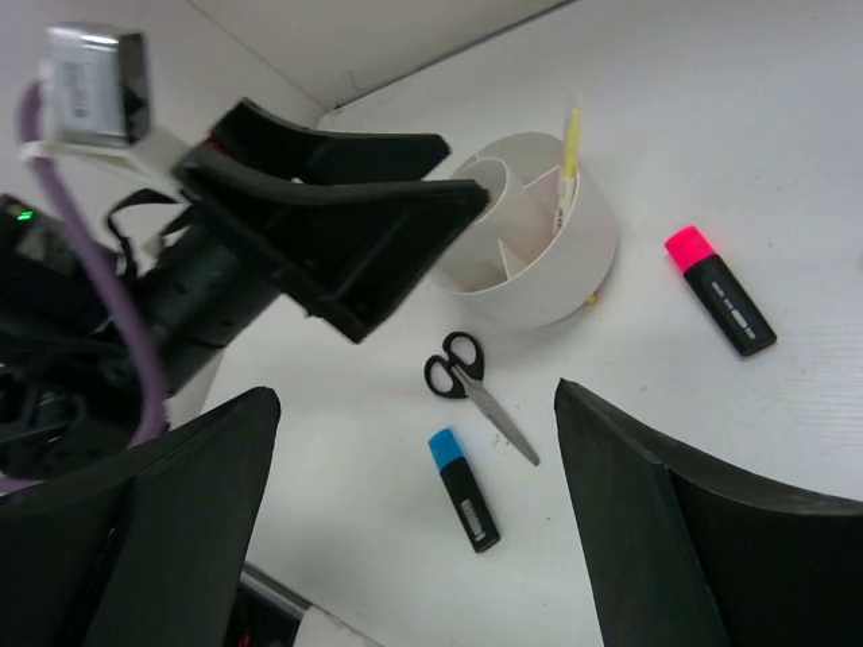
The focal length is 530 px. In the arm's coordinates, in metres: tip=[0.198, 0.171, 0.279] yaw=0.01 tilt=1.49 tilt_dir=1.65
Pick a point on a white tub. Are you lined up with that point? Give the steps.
White tub: at (542, 291)
Spot straight below the gripper: (703, 544)
Error right in the picture ≈ -0.044 m
Error up in the picture ≈ 0.171 m
Picture right, in the arm's axes = (cos(yaw), sin(yaw)) = (cos(0.01), sin(0.01)) = (1.000, 0.010)
Picture up, in the arm's axes = (-sin(yaw), cos(yaw)) = (-0.010, 1.000)
Move = error right × picture right + error up × picture up = -0.044 × (1.000, 0.010) + 0.171 × (-0.010, 1.000) = (-0.046, 0.171) m
Target = tip + move = (0.198, 0.171) + (-0.046, 0.171) = (0.152, 0.342) m
Length of the move = √((-0.046)² + 0.171²) = 0.177 m
Lined up (within 0.02 m)? 0.177 ≥ 0.02, so no
